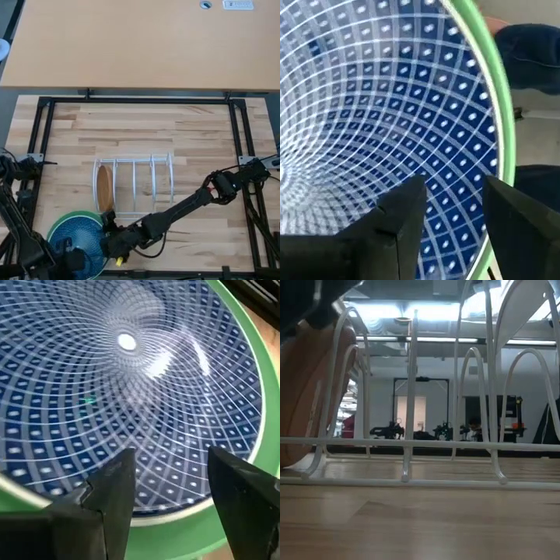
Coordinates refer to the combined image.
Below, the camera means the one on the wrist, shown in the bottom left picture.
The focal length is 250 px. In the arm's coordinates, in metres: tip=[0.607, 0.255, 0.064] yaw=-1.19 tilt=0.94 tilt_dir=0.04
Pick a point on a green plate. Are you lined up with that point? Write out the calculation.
Green plate: pixel (272, 439)
Spot straight below the gripper: (121, 492)
Offset right in the picture ≈ 0.106 m
Offset up in the picture ≈ 0.042 m
Picture right, in the arm's axes = (cos(yaw), sin(yaw)) = (cos(-1.19), sin(-1.19)) = (0.372, -0.928)
Picture up, in the arm's axes = (-sin(yaw), cos(yaw)) = (0.928, 0.372)
Move = offset right × picture right + offset up × picture up = 0.106 × (0.372, -0.928) + 0.042 × (0.928, 0.372) = (0.078, -0.083) m
New position = tip + move = (0.607, 0.255) + (0.078, -0.083) = (0.685, 0.172) m
Length of the move = √(0.078² + (-0.083)²) = 0.114 m
Lined up (within 0.02 m)? 0.114 ≥ 0.02, so no
